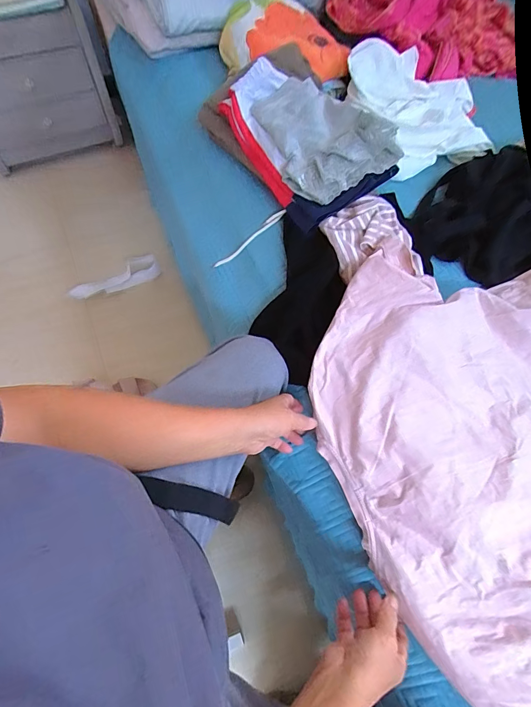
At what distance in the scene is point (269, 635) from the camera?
2.613 feet

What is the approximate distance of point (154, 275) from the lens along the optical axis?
1.23 m

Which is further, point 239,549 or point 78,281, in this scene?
point 78,281

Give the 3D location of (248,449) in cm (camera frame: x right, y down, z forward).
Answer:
(-2.2, 12.2, 46.6)

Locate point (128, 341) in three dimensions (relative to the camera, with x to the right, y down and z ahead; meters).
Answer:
(-0.445, -0.039, 1.196)

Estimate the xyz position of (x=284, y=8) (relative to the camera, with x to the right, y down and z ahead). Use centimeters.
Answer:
(4.3, -79.4, 84.5)

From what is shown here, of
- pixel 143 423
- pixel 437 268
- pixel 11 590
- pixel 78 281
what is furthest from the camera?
pixel 78 281

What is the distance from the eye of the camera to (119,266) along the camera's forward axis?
4.039 ft

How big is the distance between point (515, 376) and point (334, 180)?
1.400 ft

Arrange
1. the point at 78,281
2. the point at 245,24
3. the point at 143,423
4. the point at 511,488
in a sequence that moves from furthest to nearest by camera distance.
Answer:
the point at 78,281 → the point at 245,24 → the point at 511,488 → the point at 143,423

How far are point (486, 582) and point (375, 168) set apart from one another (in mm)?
617

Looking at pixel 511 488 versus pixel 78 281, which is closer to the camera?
pixel 511 488

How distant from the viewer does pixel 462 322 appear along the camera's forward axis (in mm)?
568

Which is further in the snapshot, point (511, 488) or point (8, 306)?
point (8, 306)

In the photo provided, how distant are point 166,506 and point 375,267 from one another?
1.467 feet

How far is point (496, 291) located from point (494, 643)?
511 millimetres

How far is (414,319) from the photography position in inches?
21.28

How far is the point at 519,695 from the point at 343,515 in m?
0.25

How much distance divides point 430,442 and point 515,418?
0.13m

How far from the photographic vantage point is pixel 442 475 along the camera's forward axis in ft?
1.55

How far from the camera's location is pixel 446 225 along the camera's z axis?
27.00 inches

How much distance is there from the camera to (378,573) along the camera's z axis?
47.1cm

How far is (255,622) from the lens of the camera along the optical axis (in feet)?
2.67
